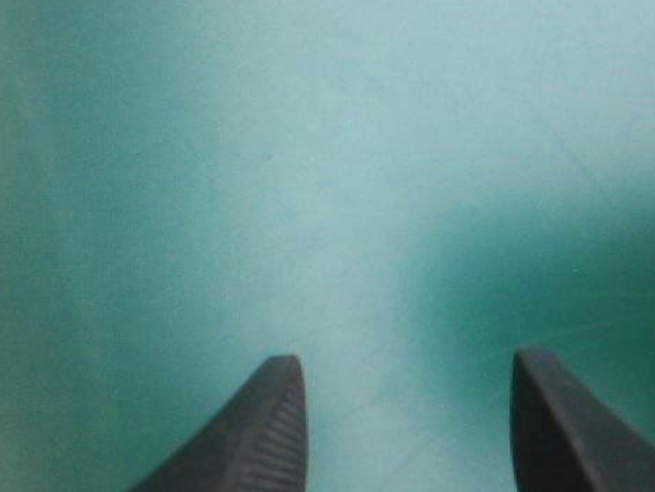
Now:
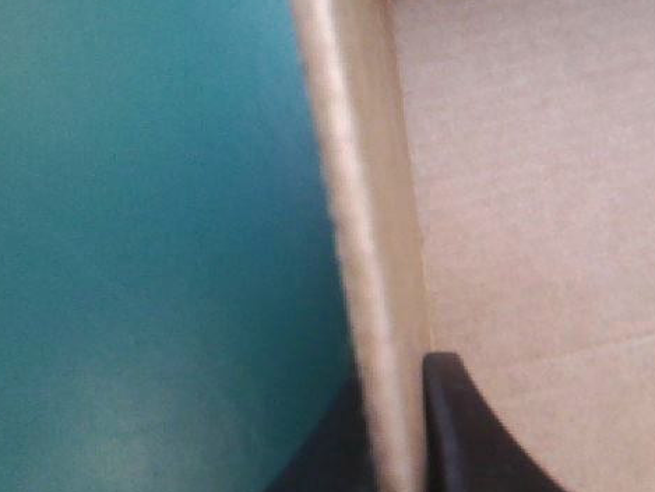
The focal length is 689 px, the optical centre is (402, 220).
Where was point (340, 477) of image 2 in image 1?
on the gripper
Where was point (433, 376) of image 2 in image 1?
on the gripper
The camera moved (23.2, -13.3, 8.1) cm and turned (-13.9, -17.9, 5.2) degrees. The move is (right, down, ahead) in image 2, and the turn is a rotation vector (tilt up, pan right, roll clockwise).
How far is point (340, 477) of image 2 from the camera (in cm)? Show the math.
Same point in image 1: it moves with the camera, so can't triangulate
Depth ≈ 7.9 cm
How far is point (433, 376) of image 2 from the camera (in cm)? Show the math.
Same point in image 1: it moves with the camera, so can't triangulate
Depth ≈ 10.4 cm
